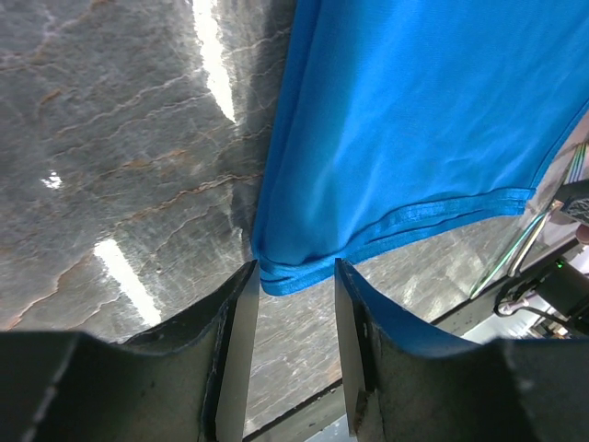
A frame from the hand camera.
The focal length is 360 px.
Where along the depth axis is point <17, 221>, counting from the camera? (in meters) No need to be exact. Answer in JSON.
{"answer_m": 0.10}
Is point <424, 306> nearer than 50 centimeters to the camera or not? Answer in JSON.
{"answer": true}
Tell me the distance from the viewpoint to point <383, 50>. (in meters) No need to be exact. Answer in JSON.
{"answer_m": 0.12}
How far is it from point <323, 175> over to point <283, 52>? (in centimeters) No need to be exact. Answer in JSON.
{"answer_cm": 5}
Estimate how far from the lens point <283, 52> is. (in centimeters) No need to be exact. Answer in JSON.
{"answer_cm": 11}
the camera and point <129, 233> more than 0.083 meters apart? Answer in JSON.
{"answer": true}
